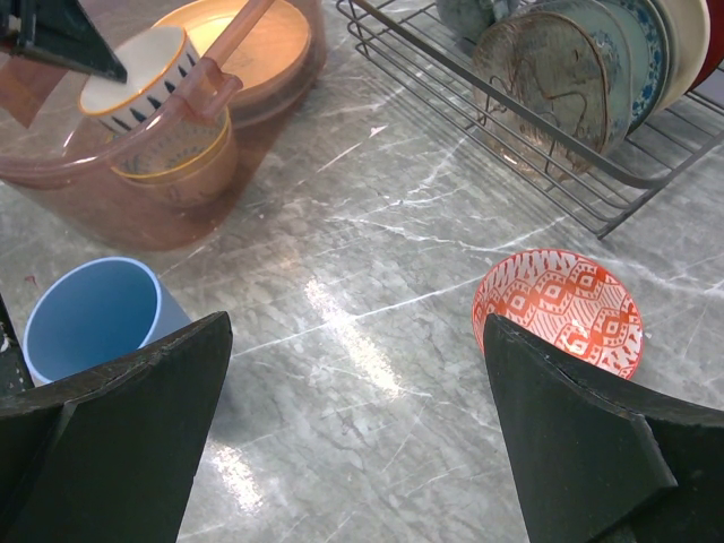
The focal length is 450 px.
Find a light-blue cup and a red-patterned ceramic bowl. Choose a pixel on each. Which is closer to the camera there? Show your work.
Light-blue cup: at (109, 308), depth ≈ 31.7 cm
Red-patterned ceramic bowl: at (551, 291), depth ≈ 36.4 cm
Depths: 31.7 < 36.4
Closer to the camera: light-blue cup
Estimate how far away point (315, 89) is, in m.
0.546
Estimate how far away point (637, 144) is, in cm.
44.1
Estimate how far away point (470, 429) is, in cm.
34.0
